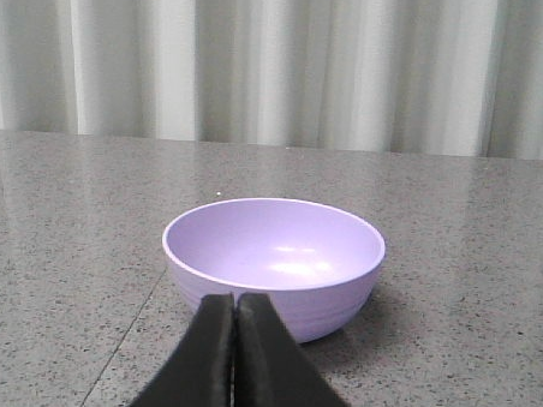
From the spot at pixel (360, 231) to the bowl at (274, 262) it is 6.6 cm.
In camera coordinates, the bowl at (274, 262) has a depth of 41.5 cm.
Measured point to point, the spot at pixel (281, 406) and the spot at pixel (239, 393) are 2.2 cm apart.
In this image, the depth of the spot at pixel (360, 231) is roughly 38.8 cm.
